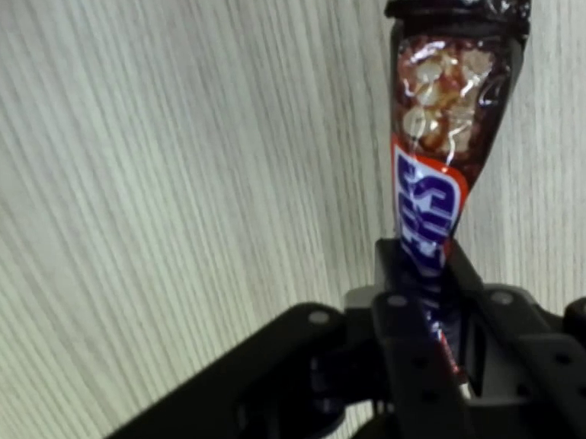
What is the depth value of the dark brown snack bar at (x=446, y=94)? 12.8 cm
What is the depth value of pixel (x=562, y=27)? 17.5 cm
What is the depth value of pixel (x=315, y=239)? 21.7 cm
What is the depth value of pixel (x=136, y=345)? 24.7 cm
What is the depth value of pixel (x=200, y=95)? 19.1 cm
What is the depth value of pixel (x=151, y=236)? 21.9 cm
